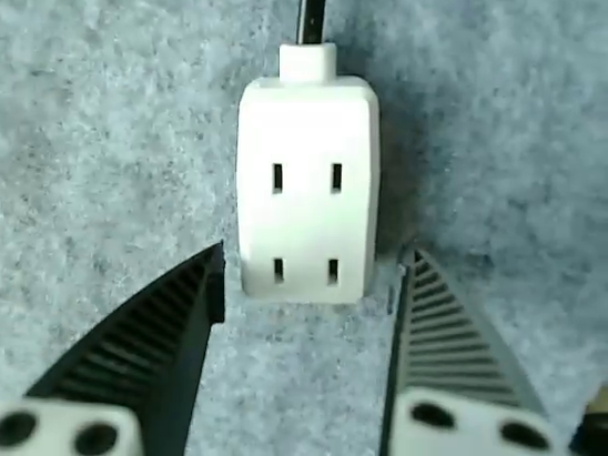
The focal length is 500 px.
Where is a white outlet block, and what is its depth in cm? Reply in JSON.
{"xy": [308, 191], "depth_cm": 10.5}
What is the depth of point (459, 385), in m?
0.082
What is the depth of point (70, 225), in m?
0.145
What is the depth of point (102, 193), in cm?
13.9
